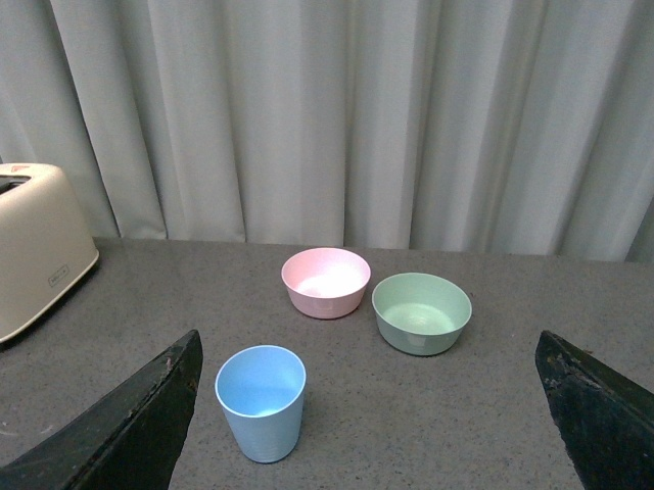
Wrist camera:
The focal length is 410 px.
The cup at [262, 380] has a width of 70 mm.
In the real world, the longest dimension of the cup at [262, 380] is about 100 mm.
